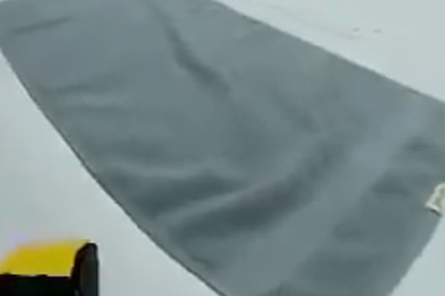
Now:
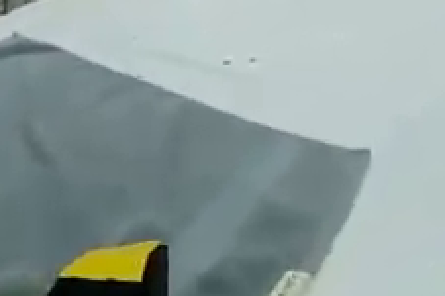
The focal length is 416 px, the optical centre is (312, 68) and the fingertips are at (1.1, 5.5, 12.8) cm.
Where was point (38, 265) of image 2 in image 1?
[222, 164]
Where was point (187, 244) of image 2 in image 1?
[358, 158]
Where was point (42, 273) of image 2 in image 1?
[229, 171]
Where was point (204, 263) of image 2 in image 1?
[375, 173]
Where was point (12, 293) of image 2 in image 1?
[196, 185]
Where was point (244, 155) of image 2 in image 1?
[389, 102]
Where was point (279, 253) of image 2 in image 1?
[431, 171]
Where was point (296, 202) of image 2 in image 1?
[437, 140]
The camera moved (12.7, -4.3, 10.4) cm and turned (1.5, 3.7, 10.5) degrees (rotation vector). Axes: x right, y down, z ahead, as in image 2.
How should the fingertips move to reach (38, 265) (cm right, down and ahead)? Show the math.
Same point in image 1: (222, 164)
Lens distortion: too large to triangulate
Depth by eye ≈ 23.5 cm
Right of the camera ≈ -20.5 cm
Down from the camera ≈ 14.8 cm
Offset = (right, down, depth) − fingertips = (-20.5, 14.8, 23.5) − (1.1, 5.5, 12.8) = (-21.6, 9.3, 10.7) cm
Would the fingertips close on that exact spot? no
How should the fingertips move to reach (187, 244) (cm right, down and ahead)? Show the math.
Same point in image 1: (358, 158)
Lens distortion: too large to triangulate
Depth by eye ≈ 27.4 cm
Right of the camera ≈ -9.1 cm
Down from the camera ≈ 12.8 cm
Offset = (right, down, depth) − fingertips = (-9.1, 12.8, 27.4) − (1.1, 5.5, 12.8) = (-10.2, 7.3, 14.6) cm
Would the fingertips close on that exact spot? no
